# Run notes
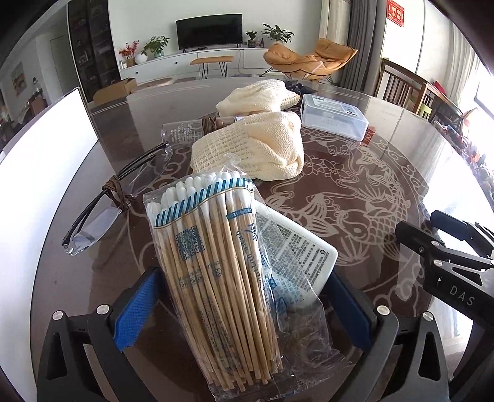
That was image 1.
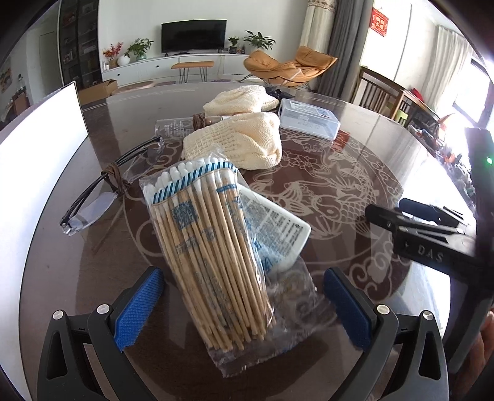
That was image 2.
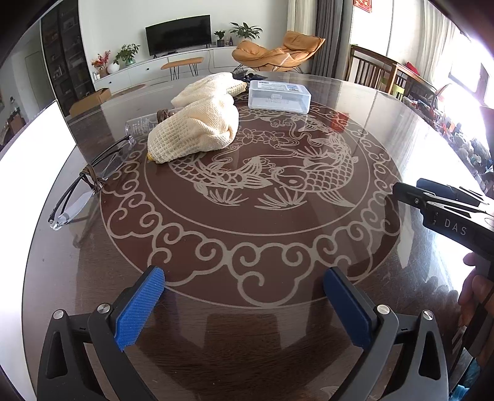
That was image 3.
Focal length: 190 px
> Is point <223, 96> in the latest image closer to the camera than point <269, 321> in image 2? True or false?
False.
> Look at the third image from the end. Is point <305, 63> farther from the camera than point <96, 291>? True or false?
True.
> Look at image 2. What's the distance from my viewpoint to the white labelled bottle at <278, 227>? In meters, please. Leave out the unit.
0.127
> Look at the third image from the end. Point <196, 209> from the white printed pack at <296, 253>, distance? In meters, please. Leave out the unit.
0.062
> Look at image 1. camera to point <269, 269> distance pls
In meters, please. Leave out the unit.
0.098
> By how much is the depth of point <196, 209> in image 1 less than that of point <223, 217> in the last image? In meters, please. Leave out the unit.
0.040
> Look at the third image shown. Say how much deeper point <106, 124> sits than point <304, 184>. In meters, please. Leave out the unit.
0.098
